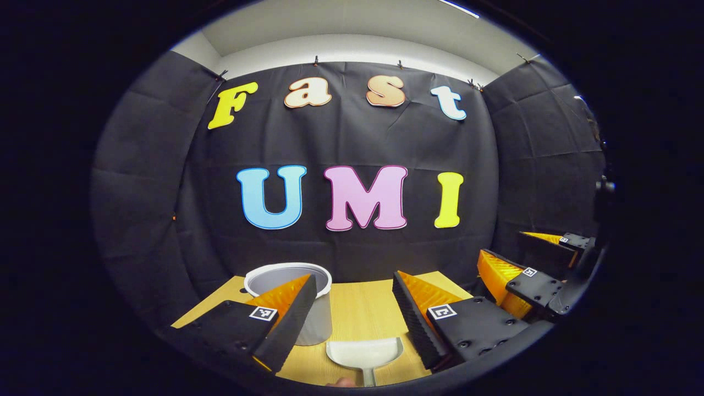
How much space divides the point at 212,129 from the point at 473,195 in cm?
91.8

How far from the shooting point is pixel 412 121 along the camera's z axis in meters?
0.452

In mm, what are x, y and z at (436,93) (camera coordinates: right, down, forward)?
(289, -419, 442)

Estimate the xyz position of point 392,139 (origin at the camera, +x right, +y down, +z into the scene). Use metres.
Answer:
(0.115, -0.196, 0.455)

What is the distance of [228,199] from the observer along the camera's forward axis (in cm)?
43.2

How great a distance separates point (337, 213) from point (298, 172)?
0.532 ft

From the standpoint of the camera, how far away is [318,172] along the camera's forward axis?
1.481ft

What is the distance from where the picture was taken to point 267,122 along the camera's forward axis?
41.7 cm

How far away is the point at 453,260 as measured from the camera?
20.78 inches

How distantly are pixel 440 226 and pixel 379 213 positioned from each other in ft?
0.690

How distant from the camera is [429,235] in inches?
19.90

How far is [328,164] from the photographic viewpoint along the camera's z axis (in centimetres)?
45.1

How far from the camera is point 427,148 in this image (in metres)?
0.466

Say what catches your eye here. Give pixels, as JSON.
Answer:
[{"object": "yellow desktop", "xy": [358, 308]}, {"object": "grey bin", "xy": [286, 276]}, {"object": "pale grey dustpan", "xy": [364, 353]}]

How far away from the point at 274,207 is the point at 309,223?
0.111 meters
